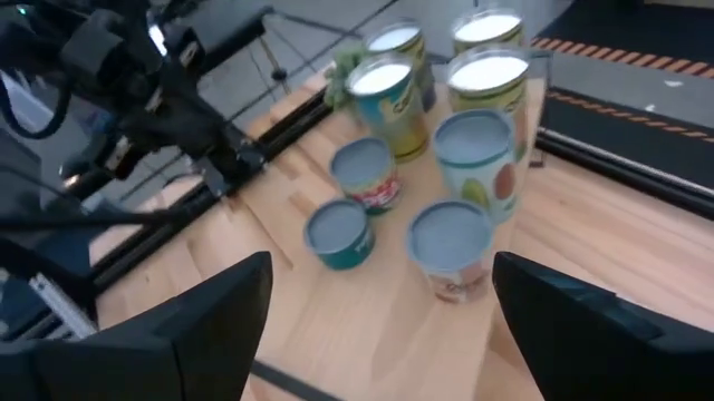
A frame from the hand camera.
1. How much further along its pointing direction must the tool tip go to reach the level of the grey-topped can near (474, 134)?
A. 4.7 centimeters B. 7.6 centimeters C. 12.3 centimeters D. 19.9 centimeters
D
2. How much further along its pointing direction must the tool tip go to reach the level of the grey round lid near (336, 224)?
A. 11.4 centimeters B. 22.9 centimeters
B
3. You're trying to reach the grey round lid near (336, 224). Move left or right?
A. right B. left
B
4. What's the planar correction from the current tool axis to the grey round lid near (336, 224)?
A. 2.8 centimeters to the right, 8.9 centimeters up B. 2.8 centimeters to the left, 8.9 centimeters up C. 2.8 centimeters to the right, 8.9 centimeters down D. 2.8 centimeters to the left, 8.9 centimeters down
D
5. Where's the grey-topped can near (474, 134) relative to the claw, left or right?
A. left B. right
B
